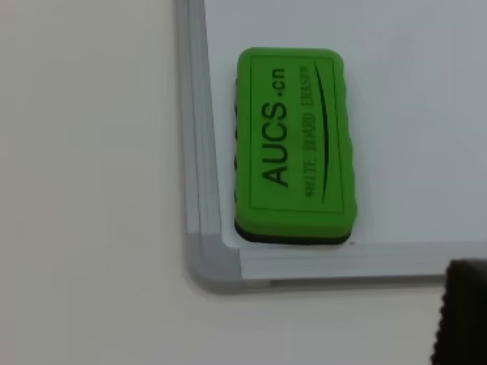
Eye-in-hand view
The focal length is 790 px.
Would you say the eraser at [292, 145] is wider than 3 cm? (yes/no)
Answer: Yes.
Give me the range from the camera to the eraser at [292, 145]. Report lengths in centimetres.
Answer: 40.4 cm.
